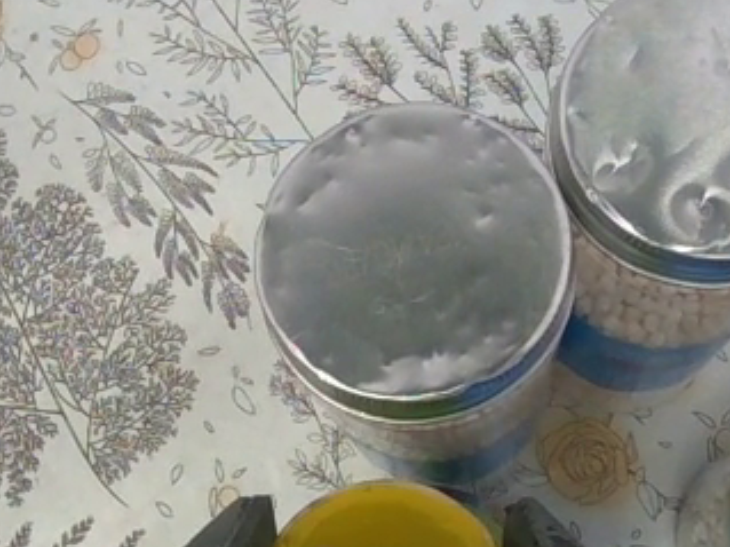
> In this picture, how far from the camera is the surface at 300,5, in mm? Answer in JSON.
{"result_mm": 370}
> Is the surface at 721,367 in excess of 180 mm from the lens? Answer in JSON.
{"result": true}
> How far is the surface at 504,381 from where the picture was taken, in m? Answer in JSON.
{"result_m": 0.173}
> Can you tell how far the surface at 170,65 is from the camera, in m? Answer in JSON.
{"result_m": 0.368}
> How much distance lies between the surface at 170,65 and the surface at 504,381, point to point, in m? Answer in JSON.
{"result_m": 0.236}
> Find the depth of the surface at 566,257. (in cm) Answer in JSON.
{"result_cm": 17.2}
